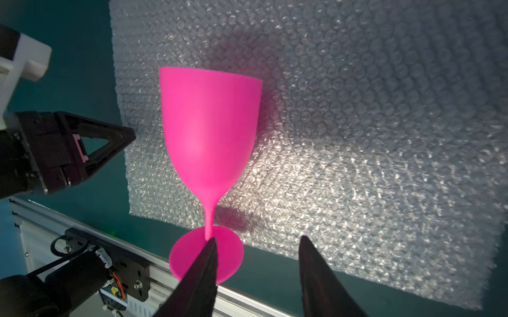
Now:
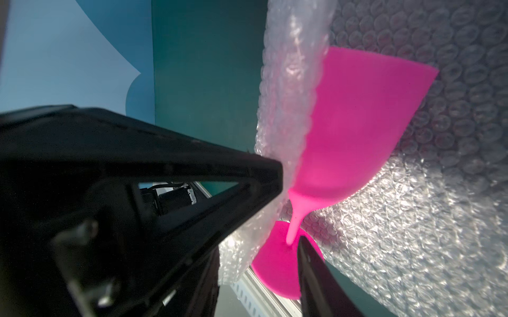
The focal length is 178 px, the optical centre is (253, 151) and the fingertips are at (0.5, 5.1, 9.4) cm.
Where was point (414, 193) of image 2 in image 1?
[304, 168]
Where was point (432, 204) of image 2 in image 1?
[315, 172]
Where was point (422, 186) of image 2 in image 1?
[307, 162]
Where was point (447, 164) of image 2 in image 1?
[316, 142]
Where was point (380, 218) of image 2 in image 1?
[290, 195]
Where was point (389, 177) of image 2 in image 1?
[288, 162]
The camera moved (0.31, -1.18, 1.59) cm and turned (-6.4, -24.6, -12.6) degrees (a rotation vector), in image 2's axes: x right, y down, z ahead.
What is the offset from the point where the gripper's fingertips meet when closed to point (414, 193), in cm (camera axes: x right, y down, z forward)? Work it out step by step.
In image 1: (304, 168)
Lens distortion: small
Without the rotation = (304, 168) rotated by (6.4, 24.6, 12.6) degrees = (399, 173)
Disparity in y = 173 − 193 = -20 px
Pixels from centre = 173 − 151 = 22 px
Depth = (focal length × move down − pixels from centre × move ahead) ÷ disparity = (178 × (-1.18) − 22 × 1.59) ÷ (-20) = (-210.04 − 34.98) ÷ (-20) = -245.02 ÷ (-20) = 12.3 cm
Right of the camera ≈ 11.1 cm
Down from the camera ≈ 2.7 cm
From the fingertips = (right, down, depth) − fingertips = (11.1, 2.7, 12.3) − (0.5, 5.1, 9.4) = (10.6, -2.4, 2.9) cm
Between the fingers? no
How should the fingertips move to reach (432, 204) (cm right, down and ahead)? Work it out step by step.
In image 1: (315, 172)
Lens distortion: small
Without the rotation = (315, 172) rotated by (6.4, 24.6, 12.6) degrees = (415, 182)
Disparity in y = 182 − 204 = -22 px
Pixels from centre = 182 − 151 = 31 px
Depth = (focal length × move down − pixels from centre × move ahead) ÷ disparity = (178 × (-1.18) − 31 × 1.59) ÷ (-22) = (-210.04 − 49.29) ÷ (-22) = -259.33 ÷ (-22) = 11.8 cm
Right of the camera ≈ 11.9 cm
Down from the camera ≈ 3.3 cm
From the fingertips = (right, down, depth) − fingertips = (11.9, 3.3, 11.8) − (0.5, 5.1, 9.4) = (11.4, -1.8, 2.4) cm
Between the fingers? no
